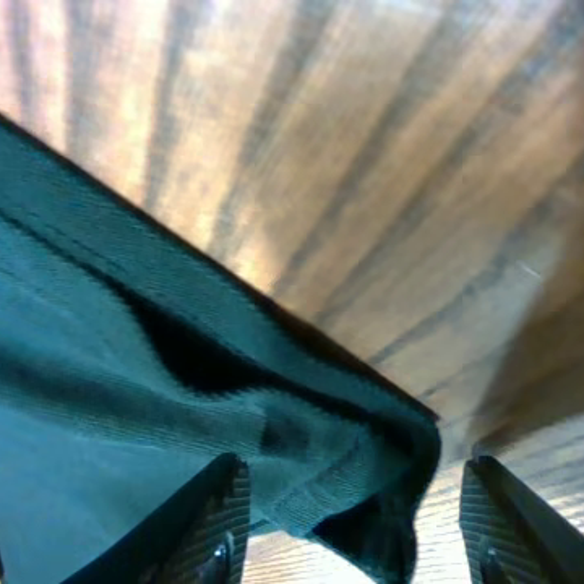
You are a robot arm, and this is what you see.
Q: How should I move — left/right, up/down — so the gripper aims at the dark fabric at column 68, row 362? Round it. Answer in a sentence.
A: Go 0.06 m to the left and 0.01 m up.
